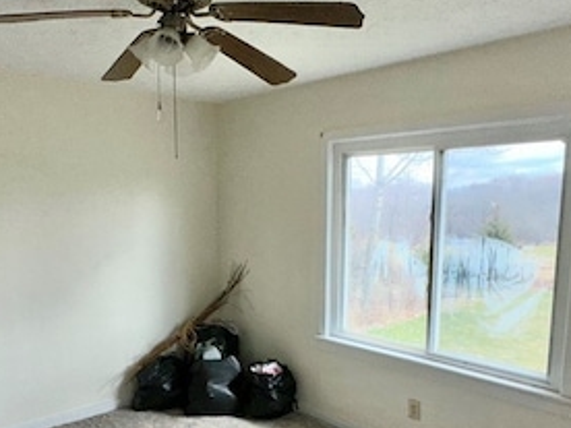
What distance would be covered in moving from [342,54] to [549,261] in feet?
4.56

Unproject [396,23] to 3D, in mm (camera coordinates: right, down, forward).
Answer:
(437, -748, 2298)

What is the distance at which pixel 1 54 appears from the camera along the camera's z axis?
2684 millimetres

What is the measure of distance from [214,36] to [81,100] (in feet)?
6.35

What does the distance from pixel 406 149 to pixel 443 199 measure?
346mm

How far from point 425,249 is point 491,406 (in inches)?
35.3

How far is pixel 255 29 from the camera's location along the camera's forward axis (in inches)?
91.8

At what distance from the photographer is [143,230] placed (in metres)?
3.66

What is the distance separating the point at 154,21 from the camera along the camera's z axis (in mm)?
2265

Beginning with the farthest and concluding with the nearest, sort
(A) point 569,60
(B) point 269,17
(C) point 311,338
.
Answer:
(C) point 311,338 → (A) point 569,60 → (B) point 269,17

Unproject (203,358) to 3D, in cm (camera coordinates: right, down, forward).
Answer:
(-58, 103, 350)

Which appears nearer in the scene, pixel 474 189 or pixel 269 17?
pixel 269 17

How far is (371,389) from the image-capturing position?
310cm

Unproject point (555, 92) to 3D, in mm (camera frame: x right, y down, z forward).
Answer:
(1144, -493, 2420)

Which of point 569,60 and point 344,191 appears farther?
point 344,191

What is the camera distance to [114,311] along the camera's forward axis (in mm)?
3511

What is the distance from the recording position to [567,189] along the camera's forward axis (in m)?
2.37

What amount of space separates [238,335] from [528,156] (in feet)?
7.76

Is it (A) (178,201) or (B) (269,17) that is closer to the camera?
(B) (269,17)

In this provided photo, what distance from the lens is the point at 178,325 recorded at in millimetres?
3866

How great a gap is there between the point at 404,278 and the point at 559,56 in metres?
1.33

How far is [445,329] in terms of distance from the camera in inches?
113

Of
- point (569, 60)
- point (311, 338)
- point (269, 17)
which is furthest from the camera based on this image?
point (311, 338)
